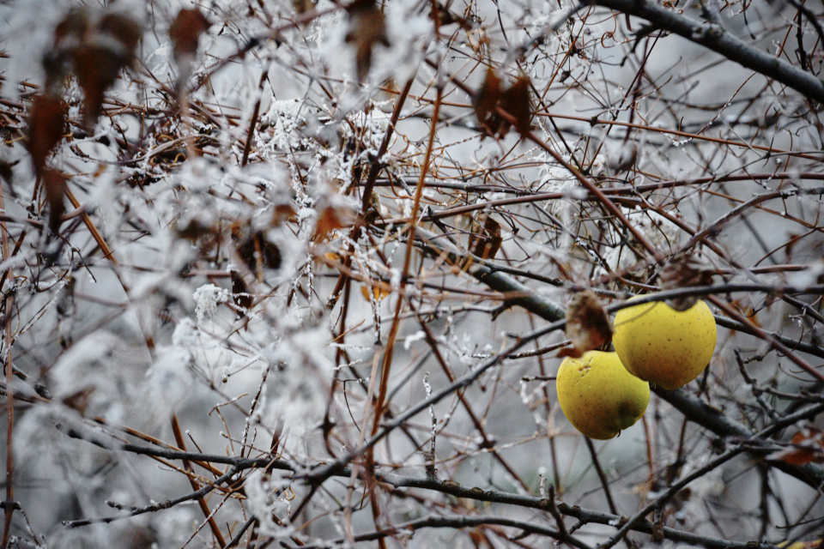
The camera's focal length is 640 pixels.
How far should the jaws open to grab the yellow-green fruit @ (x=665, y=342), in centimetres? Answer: 7.0
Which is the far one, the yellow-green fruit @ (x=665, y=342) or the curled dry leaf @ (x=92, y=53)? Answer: yellow-green fruit
